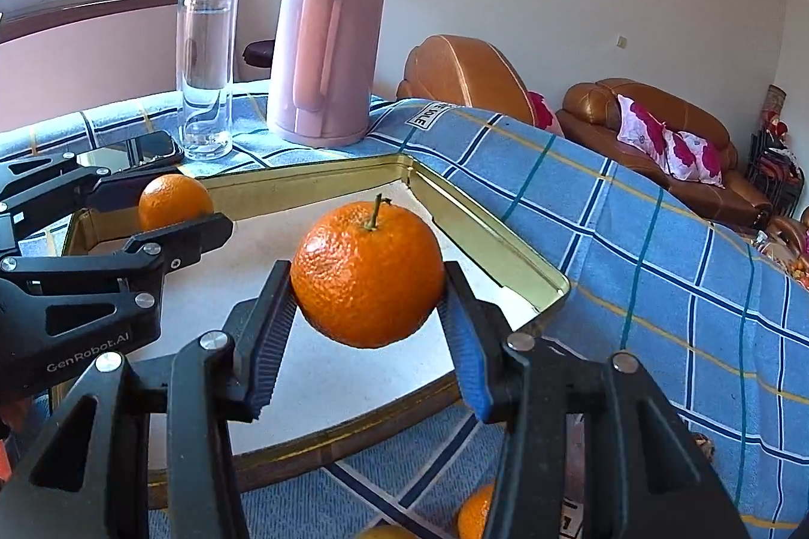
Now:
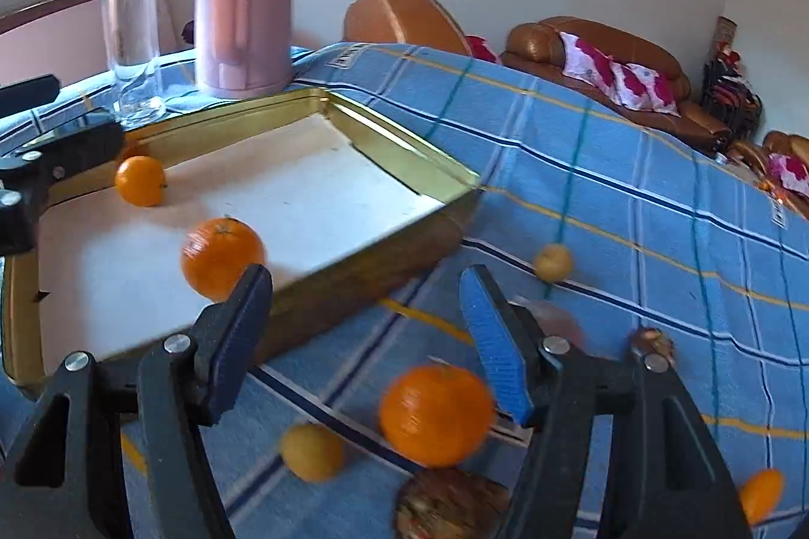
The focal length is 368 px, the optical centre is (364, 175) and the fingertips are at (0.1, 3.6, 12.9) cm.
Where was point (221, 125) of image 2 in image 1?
[300, 183]
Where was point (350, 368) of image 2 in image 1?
[427, 468]
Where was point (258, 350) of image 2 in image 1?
[335, 446]
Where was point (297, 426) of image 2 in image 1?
[373, 527]
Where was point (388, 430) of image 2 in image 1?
[463, 533]
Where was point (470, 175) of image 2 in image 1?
[561, 278]
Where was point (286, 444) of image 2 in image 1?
[359, 538]
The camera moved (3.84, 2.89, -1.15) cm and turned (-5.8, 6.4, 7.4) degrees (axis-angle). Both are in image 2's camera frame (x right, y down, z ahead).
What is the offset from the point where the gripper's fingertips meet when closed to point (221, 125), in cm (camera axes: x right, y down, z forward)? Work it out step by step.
In image 1: (300, 183)
Lens distortion: too large to triangulate
Depth by eye ≈ 29.8 cm
Right of the camera ≈ -12.3 cm
Down from the camera ≈ -4.3 cm
From the fingertips = (right, down, depth) − fingertips = (-12.3, -4.3, 29.8) − (0.1, 3.6, 12.9) = (-12.4, -7.9, 16.9) cm
Would closing now pinch that exact spot? no
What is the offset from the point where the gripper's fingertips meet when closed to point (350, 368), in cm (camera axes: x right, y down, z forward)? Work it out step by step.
In image 1: (427, 468)
Lens distortion: too large to triangulate
Depth by eye ≈ 16.4 cm
Right of the camera ≈ -0.7 cm
Down from the camera ≈ 9.6 cm
From the fingertips = (right, down, depth) − fingertips = (-0.7, 9.6, 16.4) − (0.1, 3.6, 12.9) = (-0.8, 6.0, 3.5) cm
Would closing now pinch that exact spot? no
